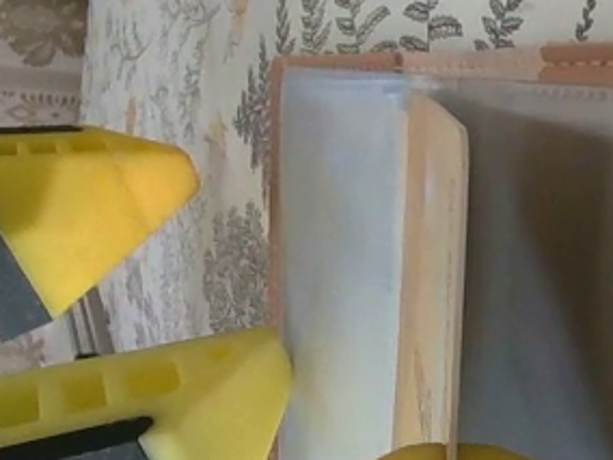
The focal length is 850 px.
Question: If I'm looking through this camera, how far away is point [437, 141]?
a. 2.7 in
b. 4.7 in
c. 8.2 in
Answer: b. 4.7 in

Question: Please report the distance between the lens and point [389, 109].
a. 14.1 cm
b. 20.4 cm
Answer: a. 14.1 cm

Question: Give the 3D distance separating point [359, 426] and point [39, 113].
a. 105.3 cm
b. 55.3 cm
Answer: b. 55.3 cm

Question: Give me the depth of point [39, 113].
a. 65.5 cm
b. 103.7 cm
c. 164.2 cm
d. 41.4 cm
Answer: a. 65.5 cm

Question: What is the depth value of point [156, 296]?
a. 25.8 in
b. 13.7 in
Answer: b. 13.7 in

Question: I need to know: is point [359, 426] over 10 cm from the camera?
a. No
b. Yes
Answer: b. Yes

